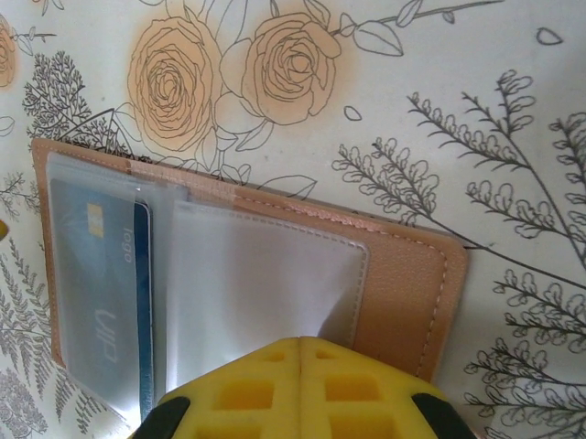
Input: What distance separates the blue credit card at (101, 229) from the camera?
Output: Estimated at 13.2 cm.
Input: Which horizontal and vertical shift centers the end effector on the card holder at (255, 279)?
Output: 1.3 cm left and 1.3 cm up should do it.
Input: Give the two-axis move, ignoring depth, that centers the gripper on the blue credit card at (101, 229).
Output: That's 7.3 cm left and 1.3 cm up.
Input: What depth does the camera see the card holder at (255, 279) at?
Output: 10.3 cm.
